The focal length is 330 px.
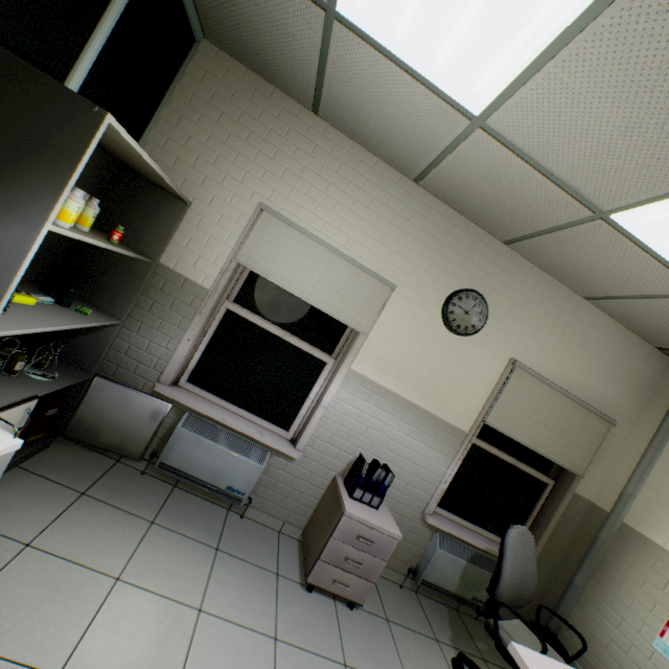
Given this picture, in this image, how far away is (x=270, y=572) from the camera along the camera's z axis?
99.1 inches

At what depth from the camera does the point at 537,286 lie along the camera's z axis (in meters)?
3.20

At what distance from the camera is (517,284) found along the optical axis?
3.17 m

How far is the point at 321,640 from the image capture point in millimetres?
2207

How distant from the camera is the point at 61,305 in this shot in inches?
82.8

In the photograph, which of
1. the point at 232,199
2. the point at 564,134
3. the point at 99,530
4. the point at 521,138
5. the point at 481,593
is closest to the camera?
the point at 564,134

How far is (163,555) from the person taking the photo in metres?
2.17

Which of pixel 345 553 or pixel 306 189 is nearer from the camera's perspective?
pixel 345 553

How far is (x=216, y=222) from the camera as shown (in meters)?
2.74

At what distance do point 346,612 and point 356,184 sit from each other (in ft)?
11.2

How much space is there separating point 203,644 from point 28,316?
1964 mm

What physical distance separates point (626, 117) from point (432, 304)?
69.4 inches

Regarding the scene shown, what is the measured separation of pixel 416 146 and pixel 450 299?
1274 millimetres

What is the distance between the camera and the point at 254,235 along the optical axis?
273 cm

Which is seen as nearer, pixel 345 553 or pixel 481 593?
pixel 345 553

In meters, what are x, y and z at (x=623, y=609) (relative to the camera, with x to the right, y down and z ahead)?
(2.47, 2.36, 2.86)

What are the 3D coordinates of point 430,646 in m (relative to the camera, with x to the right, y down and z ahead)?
(0.77, 2.50, 2.68)

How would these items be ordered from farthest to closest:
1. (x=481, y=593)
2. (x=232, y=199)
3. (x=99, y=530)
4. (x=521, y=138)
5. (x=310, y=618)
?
(x=481, y=593) > (x=232, y=199) > (x=310, y=618) > (x=99, y=530) > (x=521, y=138)

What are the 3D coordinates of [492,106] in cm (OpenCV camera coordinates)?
(86, -124, 182)

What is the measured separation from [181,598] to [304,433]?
4.48ft

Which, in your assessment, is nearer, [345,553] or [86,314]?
[86,314]

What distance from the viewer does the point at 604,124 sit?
5.19 ft

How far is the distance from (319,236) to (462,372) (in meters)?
1.82
